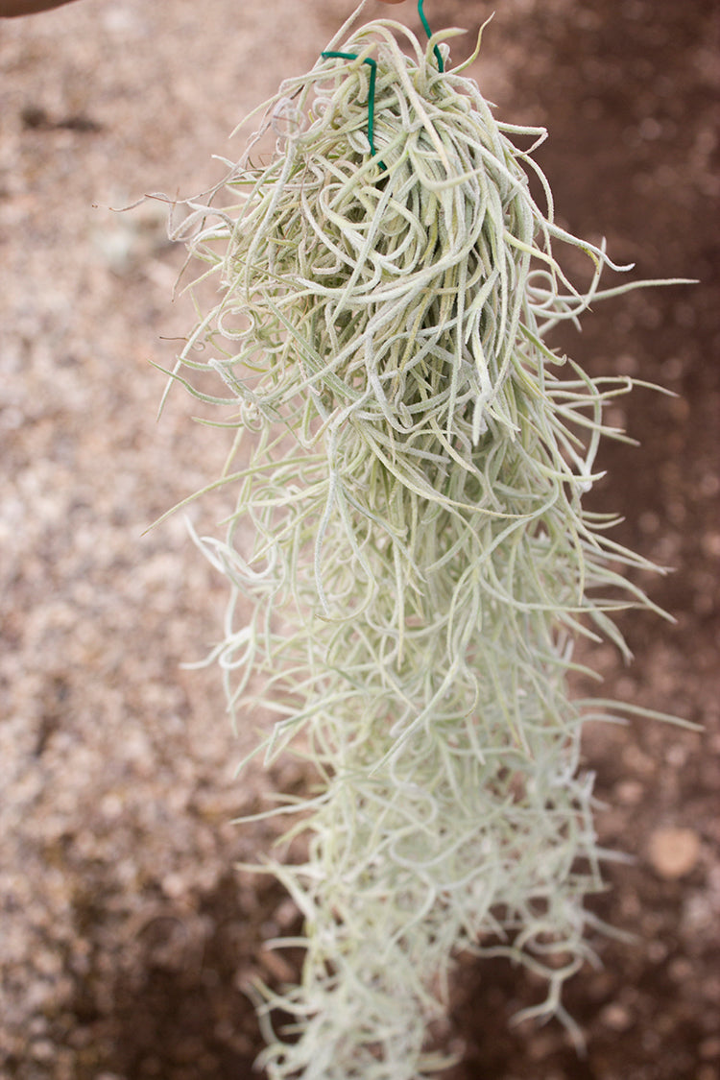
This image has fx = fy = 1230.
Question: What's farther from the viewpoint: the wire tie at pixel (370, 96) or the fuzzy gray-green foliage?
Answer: The fuzzy gray-green foliage, I'd say.

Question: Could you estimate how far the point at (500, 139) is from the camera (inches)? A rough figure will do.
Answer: The depth is 14 in.

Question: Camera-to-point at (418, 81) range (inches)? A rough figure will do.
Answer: About 14 in.

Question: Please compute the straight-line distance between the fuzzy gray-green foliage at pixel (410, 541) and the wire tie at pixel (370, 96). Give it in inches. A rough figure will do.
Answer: Just about 6 in.

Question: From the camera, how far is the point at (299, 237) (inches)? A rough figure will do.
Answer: Depth: 15 in.

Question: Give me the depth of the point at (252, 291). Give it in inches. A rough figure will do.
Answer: It's roughly 15 in from the lens.

